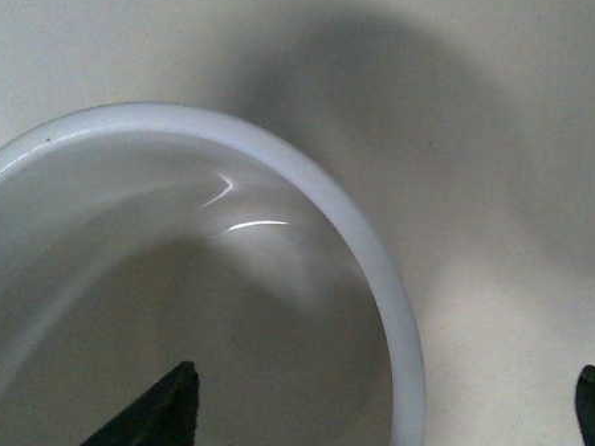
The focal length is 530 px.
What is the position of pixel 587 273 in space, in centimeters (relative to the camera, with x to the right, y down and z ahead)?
(8.6, 1.5, 14.8)

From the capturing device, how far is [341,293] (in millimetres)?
163

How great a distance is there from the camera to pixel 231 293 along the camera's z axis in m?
0.169

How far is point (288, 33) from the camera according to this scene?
0.592 ft

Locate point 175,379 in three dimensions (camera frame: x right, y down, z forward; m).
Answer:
(-0.021, 0.027, 0.092)

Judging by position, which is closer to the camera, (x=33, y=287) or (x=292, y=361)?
(x=33, y=287)

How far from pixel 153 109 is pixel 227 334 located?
94 mm

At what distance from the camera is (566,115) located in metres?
0.156

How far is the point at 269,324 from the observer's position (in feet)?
0.542

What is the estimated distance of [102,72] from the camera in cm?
19.5

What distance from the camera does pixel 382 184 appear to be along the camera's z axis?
16.6 centimetres

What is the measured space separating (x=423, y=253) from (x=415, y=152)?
0.032m

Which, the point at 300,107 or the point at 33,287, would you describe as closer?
the point at 33,287

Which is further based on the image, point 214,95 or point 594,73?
point 214,95

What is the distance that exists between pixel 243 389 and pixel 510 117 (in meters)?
0.119

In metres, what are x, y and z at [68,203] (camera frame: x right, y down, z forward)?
(-0.046, -0.004, 0.112)

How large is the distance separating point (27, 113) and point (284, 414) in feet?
0.459

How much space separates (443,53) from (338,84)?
3.5 centimetres

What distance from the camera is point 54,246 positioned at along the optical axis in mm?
119

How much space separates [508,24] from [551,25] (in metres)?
0.013

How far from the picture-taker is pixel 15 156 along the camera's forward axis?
0.093 meters

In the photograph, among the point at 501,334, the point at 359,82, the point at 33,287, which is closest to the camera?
the point at 33,287

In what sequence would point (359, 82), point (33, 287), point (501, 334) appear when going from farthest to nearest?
point (359, 82), point (501, 334), point (33, 287)
